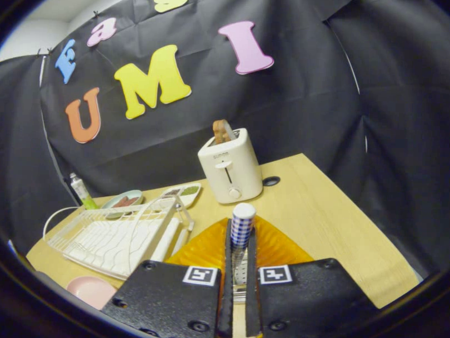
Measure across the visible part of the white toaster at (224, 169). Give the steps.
Actual span ≈ 12.8 cm
Opposite edges: (206, 177), (256, 158)
Apparent span = √((256 − 206)² + (177 − 158)²) = 53 px
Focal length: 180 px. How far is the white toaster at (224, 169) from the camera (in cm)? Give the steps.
Depth = focal length × actual span / apparent span = 180 × 12.8 / 53 = 43.5 cm
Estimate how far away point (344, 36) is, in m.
0.523
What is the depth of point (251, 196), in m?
0.418
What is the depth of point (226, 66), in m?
0.671
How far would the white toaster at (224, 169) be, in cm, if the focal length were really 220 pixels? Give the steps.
Depth = focal length × actual span / apparent span = 220 × 12.8 / 53 = 53.1 cm
